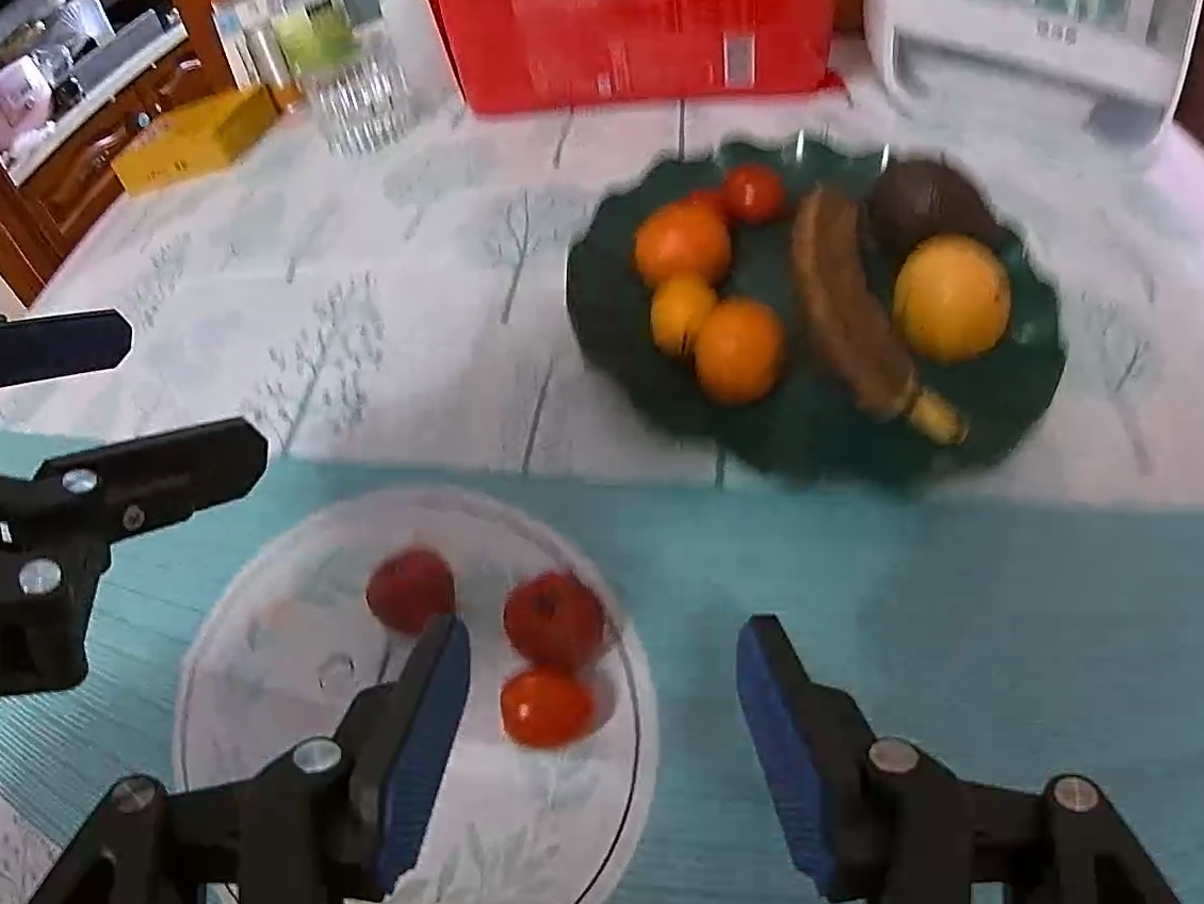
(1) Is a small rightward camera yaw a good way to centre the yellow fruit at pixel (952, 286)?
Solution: Yes.
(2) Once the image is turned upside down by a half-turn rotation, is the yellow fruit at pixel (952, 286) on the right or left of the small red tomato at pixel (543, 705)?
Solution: Left.
